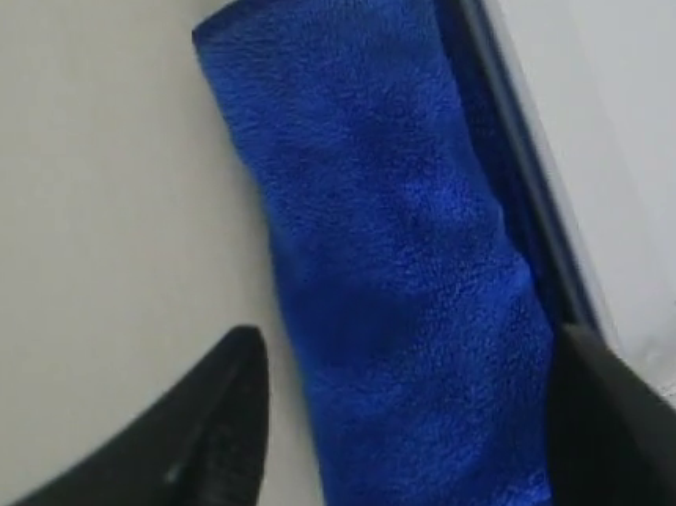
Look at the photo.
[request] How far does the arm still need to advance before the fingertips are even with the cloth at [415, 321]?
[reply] ~6.2 cm
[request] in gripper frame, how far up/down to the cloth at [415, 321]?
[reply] down: 2.7 cm
